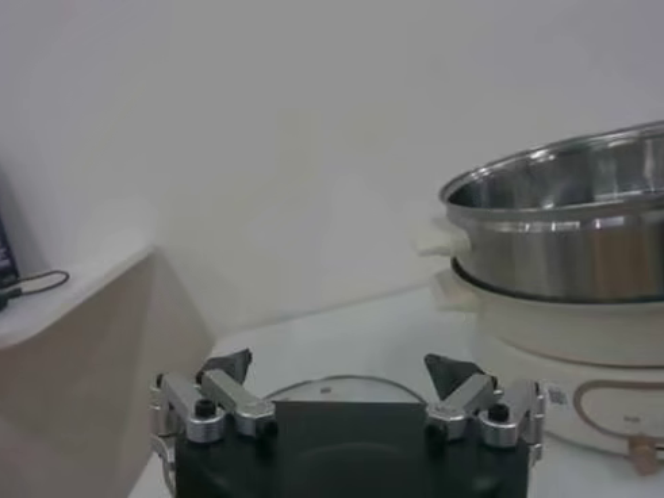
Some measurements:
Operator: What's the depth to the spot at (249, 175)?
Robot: 76.6 centimetres
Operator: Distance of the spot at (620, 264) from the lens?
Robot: 30.3 centimetres
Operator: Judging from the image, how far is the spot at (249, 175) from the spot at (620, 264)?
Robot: 58.9 centimetres
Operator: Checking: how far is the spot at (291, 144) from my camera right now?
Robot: 74.6 centimetres
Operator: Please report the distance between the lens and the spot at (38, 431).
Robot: 93.7 centimetres
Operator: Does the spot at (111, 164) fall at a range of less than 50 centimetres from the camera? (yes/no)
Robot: no
